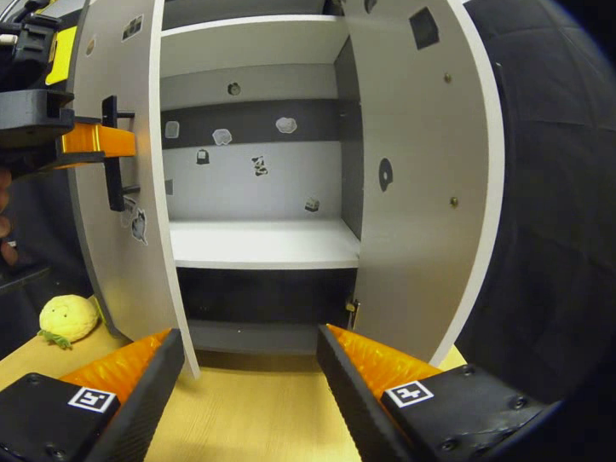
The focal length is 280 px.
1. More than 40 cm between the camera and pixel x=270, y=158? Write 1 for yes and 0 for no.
1
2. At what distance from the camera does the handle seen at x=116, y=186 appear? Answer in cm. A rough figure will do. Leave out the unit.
22
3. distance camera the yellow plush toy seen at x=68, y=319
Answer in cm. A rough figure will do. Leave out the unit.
47
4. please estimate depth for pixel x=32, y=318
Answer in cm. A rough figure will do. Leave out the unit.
55
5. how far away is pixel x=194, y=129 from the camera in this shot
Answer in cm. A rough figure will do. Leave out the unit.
58
